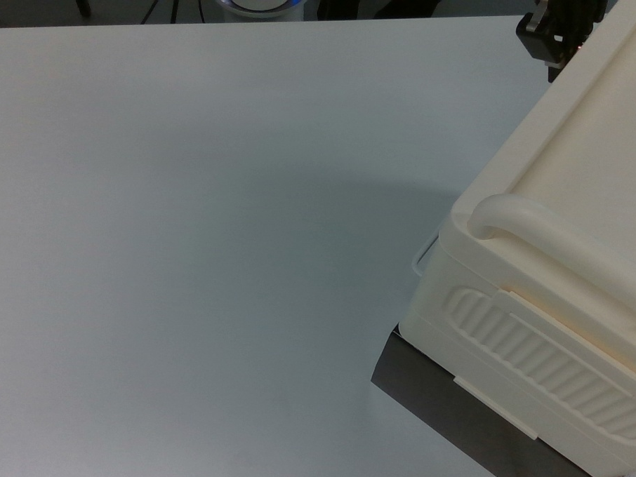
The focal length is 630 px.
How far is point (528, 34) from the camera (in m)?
0.560
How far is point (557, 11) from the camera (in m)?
0.557
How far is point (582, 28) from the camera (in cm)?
60.2
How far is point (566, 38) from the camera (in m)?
0.583
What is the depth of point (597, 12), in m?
0.606
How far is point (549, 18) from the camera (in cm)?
57.4
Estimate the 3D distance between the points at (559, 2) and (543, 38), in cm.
3.3
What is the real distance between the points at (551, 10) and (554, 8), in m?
0.003
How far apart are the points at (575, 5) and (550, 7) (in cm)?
2.6
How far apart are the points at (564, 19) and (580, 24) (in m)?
0.042
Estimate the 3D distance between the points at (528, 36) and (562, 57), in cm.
6.3
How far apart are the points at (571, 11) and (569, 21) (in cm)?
0.9
